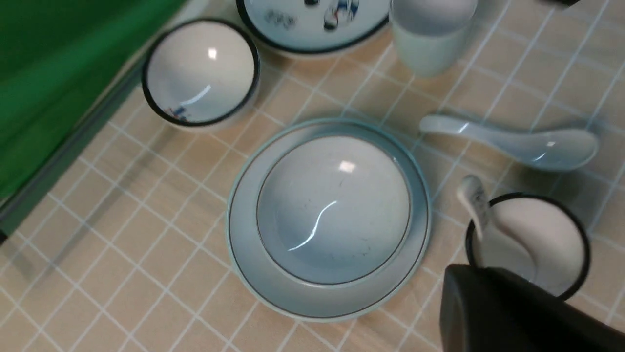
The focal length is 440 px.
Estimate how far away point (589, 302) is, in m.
0.343
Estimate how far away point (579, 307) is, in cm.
34.3
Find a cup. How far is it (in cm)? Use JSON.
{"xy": [430, 22], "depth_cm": 41.7}
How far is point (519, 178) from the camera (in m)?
0.388
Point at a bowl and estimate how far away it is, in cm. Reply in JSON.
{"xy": [200, 77], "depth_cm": 45.4}
